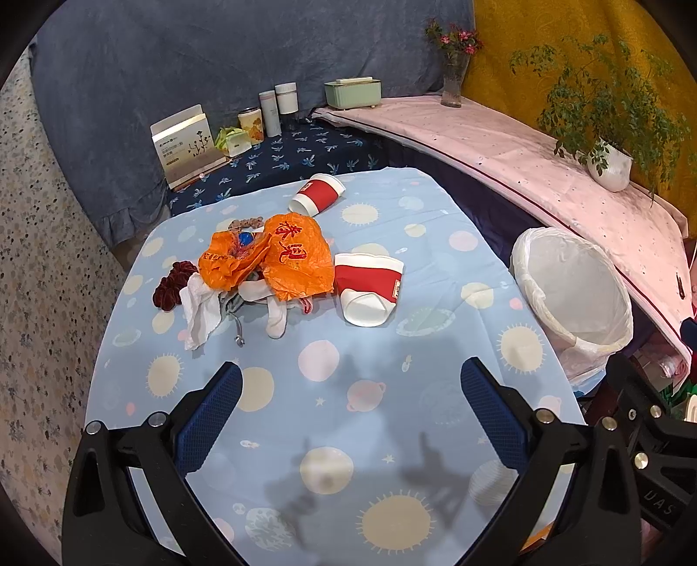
From the look of it, the crumpled orange plastic bag located at column 279, row 257 is 31 centimeters from the camera.
The flower vase located at column 453, row 78 and the pink-covered shelf located at column 544, row 160 differ in depth, and the closer of them is the pink-covered shelf.
The camera sees the squashed red-and-white paper cup located at column 368, row 289 at a depth of 30 centimeters.
The squashed red-and-white paper cup located at column 368, row 289 is roughly 7 centimeters across.
Out of the white-lined trash bin located at column 574, row 296 and the light blue tablecloth located at column 392, row 435, the one further from the camera is the white-lined trash bin.
